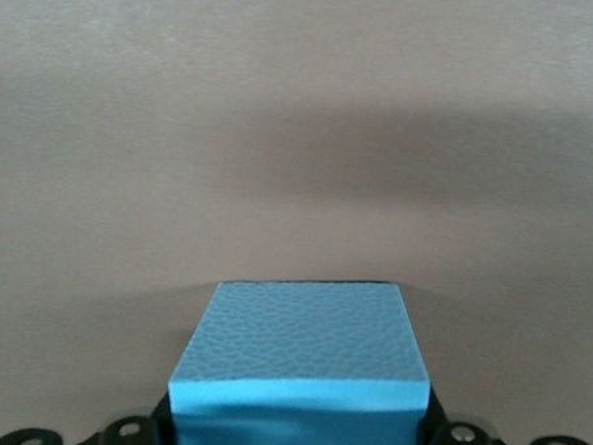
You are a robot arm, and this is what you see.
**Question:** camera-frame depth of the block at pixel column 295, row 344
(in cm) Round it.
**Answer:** 14 centimeters

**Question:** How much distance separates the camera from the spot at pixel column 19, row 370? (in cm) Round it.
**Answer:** 19 centimeters

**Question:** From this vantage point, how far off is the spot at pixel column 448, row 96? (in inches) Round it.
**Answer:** 6 inches

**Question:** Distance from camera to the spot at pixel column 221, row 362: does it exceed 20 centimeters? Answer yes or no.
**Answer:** no

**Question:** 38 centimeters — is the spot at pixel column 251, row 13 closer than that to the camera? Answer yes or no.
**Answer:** yes

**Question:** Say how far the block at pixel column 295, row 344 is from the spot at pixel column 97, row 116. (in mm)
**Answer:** 95 millimeters

